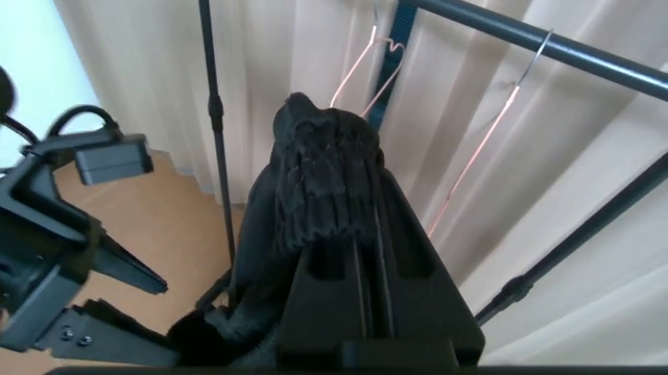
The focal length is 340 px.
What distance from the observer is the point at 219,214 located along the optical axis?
1573mm

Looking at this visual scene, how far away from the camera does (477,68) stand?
616mm

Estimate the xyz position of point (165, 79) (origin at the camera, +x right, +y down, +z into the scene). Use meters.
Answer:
(-0.614, -0.405, 1.242)

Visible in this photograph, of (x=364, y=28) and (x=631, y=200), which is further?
(x=364, y=28)

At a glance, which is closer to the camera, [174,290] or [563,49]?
[563,49]

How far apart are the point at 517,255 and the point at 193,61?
1049 mm

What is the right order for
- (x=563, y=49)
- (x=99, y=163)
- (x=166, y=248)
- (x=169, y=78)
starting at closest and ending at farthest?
(x=99, y=163) < (x=563, y=49) < (x=169, y=78) < (x=166, y=248)

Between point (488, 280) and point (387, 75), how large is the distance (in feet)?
2.002

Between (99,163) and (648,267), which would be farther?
(648,267)

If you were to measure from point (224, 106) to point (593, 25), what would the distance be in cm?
97.1

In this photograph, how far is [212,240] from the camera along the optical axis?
1.480 metres

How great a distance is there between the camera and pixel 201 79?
1.069m

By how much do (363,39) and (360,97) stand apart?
12.2cm

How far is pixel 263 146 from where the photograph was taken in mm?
1142

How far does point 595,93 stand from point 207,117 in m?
1.078

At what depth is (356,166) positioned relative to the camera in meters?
0.099

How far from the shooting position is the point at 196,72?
3.461 ft

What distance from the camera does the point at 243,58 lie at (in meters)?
0.928

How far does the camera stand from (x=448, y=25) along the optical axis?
58.6cm

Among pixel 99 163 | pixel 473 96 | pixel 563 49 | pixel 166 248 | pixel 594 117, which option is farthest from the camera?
pixel 166 248

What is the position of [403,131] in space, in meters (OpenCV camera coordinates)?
(0.159, -0.130, 0.764)

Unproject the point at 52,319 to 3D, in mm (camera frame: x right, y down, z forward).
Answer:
(-167, 78, 201)

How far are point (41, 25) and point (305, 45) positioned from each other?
112.3 cm
